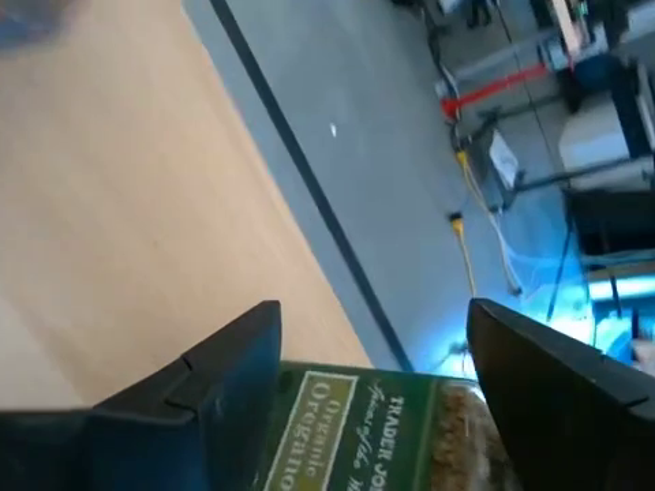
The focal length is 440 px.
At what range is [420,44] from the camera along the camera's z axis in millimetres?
2588

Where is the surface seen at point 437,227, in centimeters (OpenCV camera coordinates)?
(57.2, -9.6, 230.6)

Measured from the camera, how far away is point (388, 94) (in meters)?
2.183

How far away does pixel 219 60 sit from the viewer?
141.4 centimetres

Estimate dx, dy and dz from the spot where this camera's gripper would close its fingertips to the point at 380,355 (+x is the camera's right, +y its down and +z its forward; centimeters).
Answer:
(19.7, 41.5, 164.5)

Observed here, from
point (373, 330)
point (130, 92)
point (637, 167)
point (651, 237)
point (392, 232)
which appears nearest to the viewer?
point (130, 92)

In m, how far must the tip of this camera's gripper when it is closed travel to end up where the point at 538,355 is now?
0.043

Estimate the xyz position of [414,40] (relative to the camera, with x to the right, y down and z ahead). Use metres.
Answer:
(0.498, -1.179, 2.530)

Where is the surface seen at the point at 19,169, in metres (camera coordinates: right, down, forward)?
(-0.083, -0.021, 0.120)

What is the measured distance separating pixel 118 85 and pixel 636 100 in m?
2.971

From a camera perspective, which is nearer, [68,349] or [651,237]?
[68,349]

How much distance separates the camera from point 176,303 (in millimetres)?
146

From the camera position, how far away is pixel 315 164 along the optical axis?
1678 millimetres

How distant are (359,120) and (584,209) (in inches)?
109.24

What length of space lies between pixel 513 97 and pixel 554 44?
1.990ft

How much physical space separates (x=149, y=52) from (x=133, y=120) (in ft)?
0.093

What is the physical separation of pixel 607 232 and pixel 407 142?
244.2 centimetres

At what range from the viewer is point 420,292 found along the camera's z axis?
6.809ft

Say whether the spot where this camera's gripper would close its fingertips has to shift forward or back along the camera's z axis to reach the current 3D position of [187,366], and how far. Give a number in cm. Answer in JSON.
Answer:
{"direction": "back", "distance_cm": 4.0}

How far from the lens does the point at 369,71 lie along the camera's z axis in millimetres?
2090

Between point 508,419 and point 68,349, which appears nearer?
point 508,419

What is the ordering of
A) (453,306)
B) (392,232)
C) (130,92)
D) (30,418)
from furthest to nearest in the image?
(453,306)
(392,232)
(130,92)
(30,418)

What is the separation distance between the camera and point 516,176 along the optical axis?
2.977m

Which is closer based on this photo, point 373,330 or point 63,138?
point 63,138

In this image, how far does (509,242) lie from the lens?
3.004 meters

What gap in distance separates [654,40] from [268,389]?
412.7 cm

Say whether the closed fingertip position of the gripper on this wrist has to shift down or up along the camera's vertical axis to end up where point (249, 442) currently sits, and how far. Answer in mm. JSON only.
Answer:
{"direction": "down", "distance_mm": 18}
